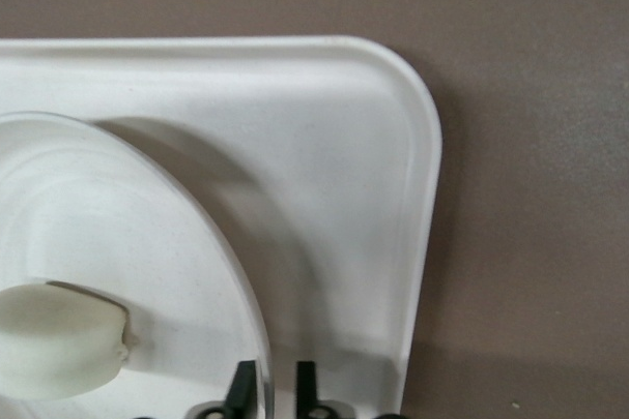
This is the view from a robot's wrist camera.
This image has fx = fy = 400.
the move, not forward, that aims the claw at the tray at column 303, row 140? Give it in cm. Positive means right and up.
1.1, 9.6
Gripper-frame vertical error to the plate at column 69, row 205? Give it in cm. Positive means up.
7.2
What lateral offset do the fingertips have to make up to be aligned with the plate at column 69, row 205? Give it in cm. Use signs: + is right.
-9.7
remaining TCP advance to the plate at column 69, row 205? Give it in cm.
3.0
